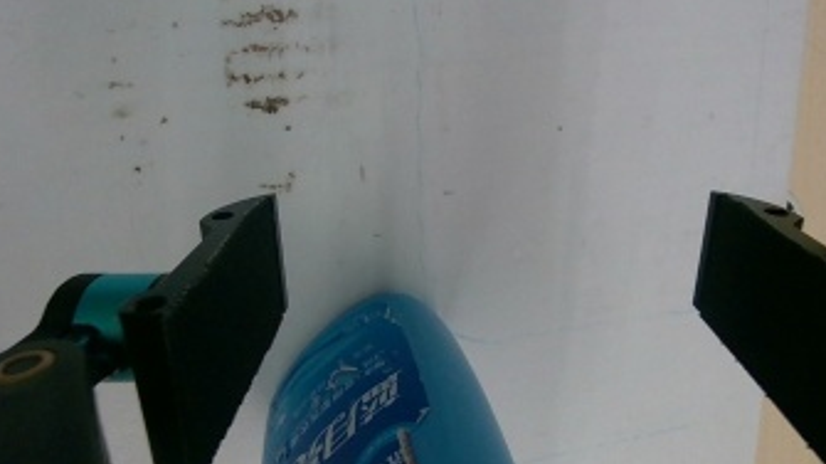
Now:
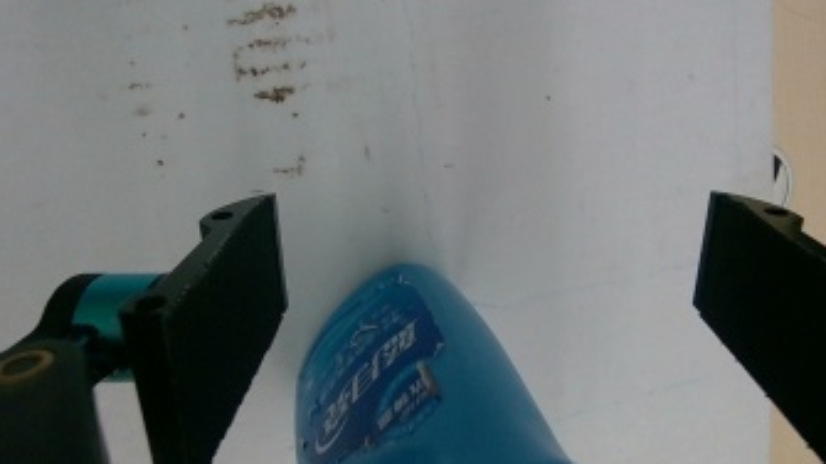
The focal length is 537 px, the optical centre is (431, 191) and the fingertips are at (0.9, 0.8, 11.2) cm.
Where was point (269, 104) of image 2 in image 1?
[261, 115]
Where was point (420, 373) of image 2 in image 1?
[400, 444]
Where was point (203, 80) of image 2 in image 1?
[190, 83]
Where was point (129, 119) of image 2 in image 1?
[106, 120]
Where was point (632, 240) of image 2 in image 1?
[633, 281]
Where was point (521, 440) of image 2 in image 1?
out of view
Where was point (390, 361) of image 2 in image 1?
[369, 418]
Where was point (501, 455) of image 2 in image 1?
out of view
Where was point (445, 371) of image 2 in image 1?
[426, 443]
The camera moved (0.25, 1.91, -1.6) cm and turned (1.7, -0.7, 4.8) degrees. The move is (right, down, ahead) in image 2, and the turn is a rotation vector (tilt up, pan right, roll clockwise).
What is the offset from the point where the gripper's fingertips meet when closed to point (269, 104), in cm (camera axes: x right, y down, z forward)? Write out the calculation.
In image 1: (261, 115)
Lens distortion: small
With the camera's turn undone = (261, 115) rotated by (-1.7, 0.7, -4.8) degrees = (264, 146)
Shift in y = 146 − 104 = 42 px
Pixels from centre = 146 − 191 = -45 px
Depth = (focal length × move down − pixels from centre × move ahead) ÷ shift = (537 × 1.91 − (-45) × (-1.6)) ÷ 42 = (1025.67 − 72) ÷ 42 = 953.67 ÷ 42 = 22.7 cm
Right of the camera = (x − centre x) × depth ÷ focal length = (269 − 431) × 22.7 ÷ 537 = -6.8 cm
Down from the camera = (y − centre y) × depth ÷ focal length = (104 − 191) × 22.7 ÷ 537 = -3.7 cm
Offset = (right, down, depth) − fingertips = (-6.8, -3.7, 22.7) − (0.9, 0.8, 11.2) = (-7.7, -4.5, 11.5) cm
Between the fingers? no
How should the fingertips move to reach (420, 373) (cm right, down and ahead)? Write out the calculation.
In image 1: (400, 444)
Lens distortion: small
With the camera's turn undone = (400, 444) rotated by (-1.7, 0.7, -4.8) degrees = (428, 465)
Shift in y = 465 − 373 = 92 px
Pixels from centre = 465 − 191 = 274 px
Depth = (focal length × move down − pixels from centre × move ahead) ÷ shift = (537 × 1.91 − 274 × (-1.6)) ÷ 92 = (1025.67 − (-438.4)) ÷ 92 = 1464.07 ÷ 92 = 15.9 cm
Right of the camera = (x − centre x) × depth ÷ focal length = (420 − 431) × 15.9 ÷ 537 = -0.3 cm
Down from the camera = (y − centre y) × depth ÷ focal length = (373 − 191) × 15.9 ÷ 537 = 5.4 cm
Offset = (right, down, depth) − fingertips = (-0.3, 5.4, 15.9) − (0.9, 0.8, 11.2) = (-1.2, 4.6, 4.7) cm
Between the fingers? no
